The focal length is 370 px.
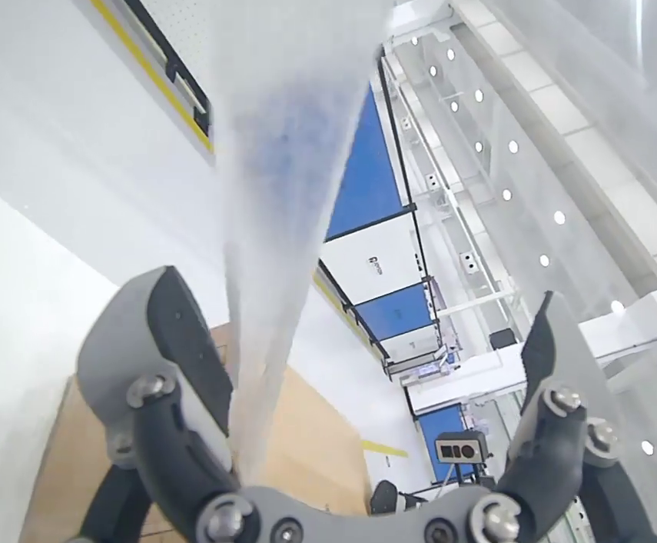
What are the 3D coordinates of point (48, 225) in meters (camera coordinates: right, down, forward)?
(-0.800, -0.130, 1.095)

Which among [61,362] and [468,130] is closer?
[61,362]

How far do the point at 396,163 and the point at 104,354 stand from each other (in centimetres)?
292.3

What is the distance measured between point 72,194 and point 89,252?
0.647ft

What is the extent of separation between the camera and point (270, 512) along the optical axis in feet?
0.207

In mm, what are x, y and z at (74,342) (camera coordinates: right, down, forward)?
(-224, 63, 337)

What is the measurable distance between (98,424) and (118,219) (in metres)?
1.281

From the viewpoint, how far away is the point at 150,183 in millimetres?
1645

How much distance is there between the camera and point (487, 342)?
7337 millimetres

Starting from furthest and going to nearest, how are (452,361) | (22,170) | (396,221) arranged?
(452,361) → (396,221) → (22,170)

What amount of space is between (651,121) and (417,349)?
4902mm

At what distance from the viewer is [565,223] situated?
6.938 meters

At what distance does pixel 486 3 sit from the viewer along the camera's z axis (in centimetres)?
727.2

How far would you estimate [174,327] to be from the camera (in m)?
0.098

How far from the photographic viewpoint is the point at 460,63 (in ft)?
25.716

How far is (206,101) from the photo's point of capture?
226.5 centimetres

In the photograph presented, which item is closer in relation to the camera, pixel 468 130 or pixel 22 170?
pixel 22 170

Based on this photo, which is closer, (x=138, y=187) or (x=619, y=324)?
(x=138, y=187)

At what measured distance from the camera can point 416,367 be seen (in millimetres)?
6115

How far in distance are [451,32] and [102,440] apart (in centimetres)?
947.7

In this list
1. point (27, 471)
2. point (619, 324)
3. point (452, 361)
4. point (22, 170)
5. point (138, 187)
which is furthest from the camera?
point (452, 361)

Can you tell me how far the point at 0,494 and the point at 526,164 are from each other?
8.730m

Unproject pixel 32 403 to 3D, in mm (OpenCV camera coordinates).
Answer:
(-223, 99, 285)
